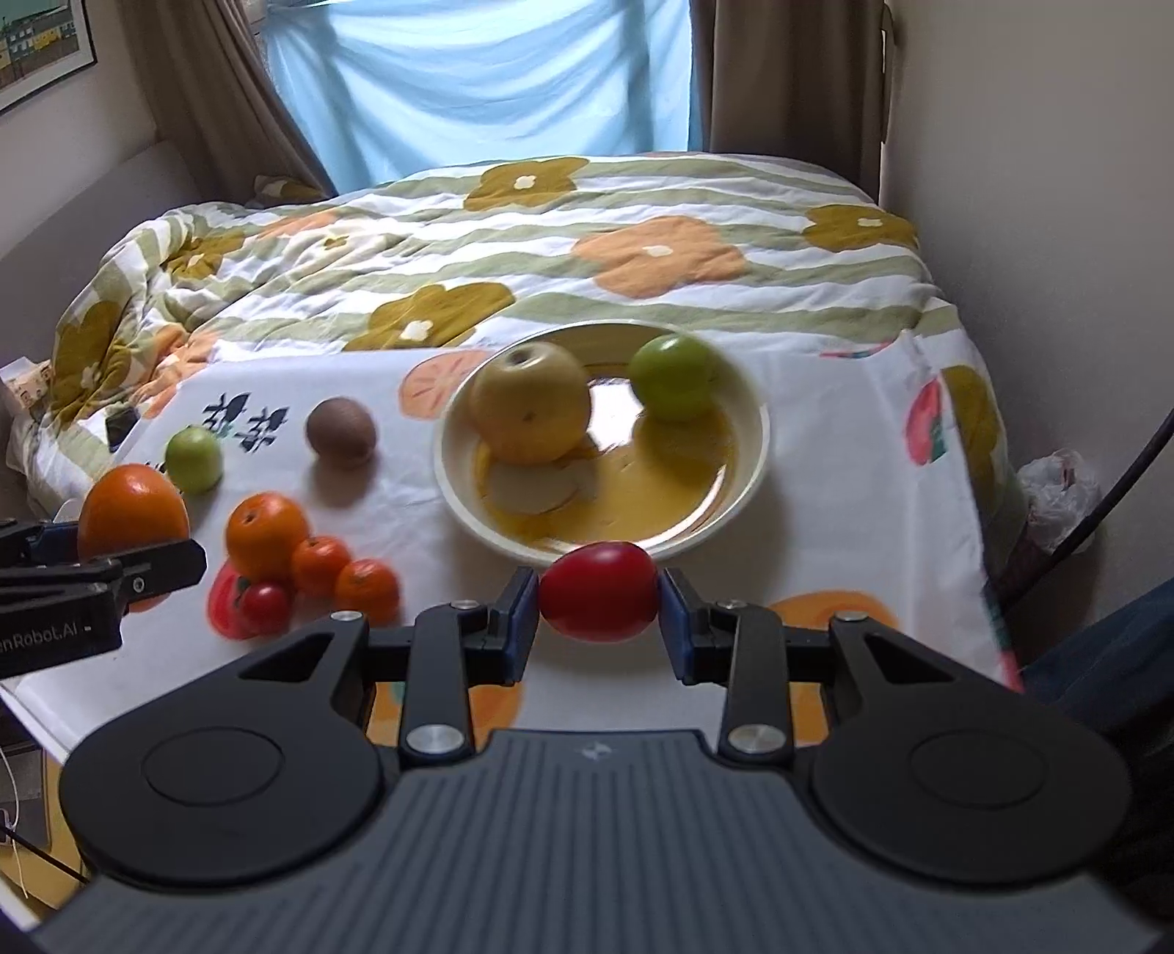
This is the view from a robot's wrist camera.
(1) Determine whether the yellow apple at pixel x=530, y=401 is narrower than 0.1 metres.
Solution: Yes
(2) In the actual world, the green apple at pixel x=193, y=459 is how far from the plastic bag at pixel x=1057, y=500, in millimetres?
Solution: 977 millimetres
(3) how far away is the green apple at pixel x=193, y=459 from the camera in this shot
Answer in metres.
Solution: 0.335 metres
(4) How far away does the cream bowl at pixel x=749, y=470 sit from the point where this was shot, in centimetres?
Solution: 28.9 centimetres
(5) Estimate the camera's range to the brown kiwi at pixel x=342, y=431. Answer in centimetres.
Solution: 34.2 centimetres
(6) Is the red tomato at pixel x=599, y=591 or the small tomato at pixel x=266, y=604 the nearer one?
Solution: The red tomato
